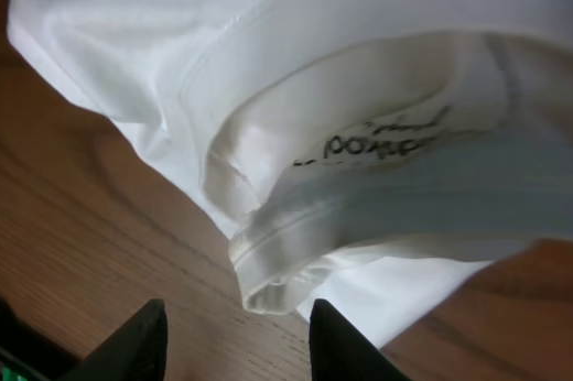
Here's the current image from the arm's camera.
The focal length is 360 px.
The axial distance from the jaws to the white T-shirt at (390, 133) is 60mm.
Pointing the fingers straight at the white T-shirt calls for a shift of 57mm to the right and 37mm up.
